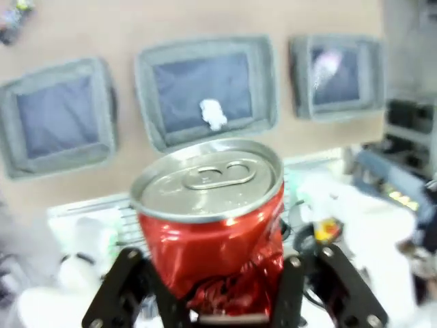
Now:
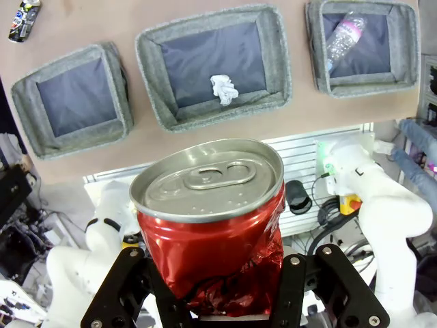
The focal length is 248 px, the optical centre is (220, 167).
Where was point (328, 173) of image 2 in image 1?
[303, 200]
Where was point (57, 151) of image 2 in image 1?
[31, 174]
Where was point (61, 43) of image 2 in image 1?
[48, 55]
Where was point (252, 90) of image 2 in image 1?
[239, 117]
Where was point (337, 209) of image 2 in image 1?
[311, 236]
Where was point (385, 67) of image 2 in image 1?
[355, 96]
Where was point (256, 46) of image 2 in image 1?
[244, 75]
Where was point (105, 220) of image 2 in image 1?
[78, 254]
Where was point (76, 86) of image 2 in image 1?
[59, 103]
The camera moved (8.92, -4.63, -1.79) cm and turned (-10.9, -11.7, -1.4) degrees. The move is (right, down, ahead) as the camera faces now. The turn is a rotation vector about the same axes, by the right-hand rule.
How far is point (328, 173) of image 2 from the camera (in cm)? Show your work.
Match in image 1: (303, 200)
Lens distortion: too large to triangulate
Depth by eye ~ 79.2 cm
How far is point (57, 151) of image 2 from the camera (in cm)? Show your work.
Match in image 1: (31, 174)
Lens distortion: too large to triangulate
Depth by eye ~ 56.0 cm
